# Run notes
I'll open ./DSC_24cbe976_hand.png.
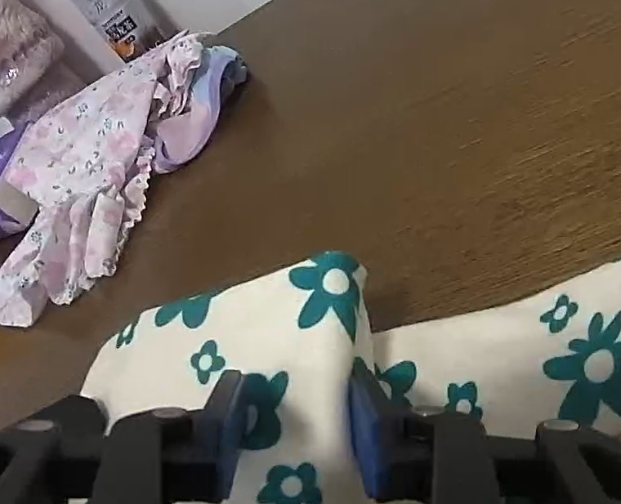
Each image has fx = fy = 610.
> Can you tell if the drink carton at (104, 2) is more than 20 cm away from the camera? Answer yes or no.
yes
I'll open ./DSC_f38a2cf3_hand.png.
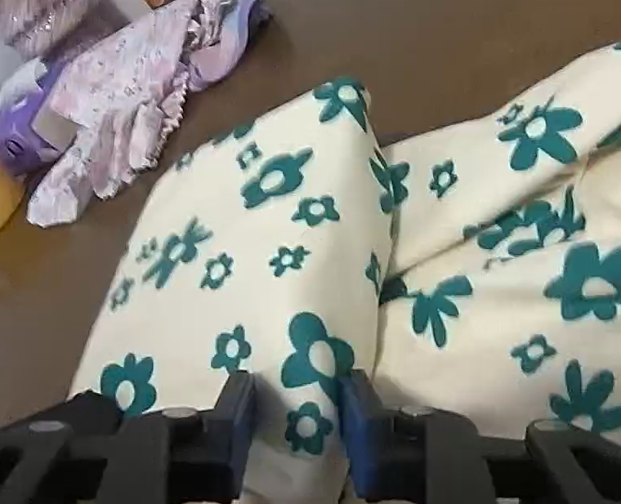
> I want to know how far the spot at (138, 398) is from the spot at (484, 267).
~11.9 cm
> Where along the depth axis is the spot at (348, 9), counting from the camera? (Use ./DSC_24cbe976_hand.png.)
Close to 46.4 cm.
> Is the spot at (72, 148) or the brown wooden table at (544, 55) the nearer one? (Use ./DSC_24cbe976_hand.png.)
The closer one is the brown wooden table at (544, 55).
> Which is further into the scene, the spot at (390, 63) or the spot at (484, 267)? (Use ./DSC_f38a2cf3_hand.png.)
The spot at (390, 63) is more distant.
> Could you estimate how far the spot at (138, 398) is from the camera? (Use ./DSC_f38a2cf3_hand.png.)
That's 19.1 cm.
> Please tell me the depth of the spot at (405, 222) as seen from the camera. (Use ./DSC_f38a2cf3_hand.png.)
22.8 cm.
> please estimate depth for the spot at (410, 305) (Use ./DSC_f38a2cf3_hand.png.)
Maybe 19.9 cm.
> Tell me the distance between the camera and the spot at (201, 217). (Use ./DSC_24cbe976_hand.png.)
About 36.4 cm.
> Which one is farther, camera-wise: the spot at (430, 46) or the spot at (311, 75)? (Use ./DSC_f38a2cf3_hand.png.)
Farther: the spot at (311, 75)
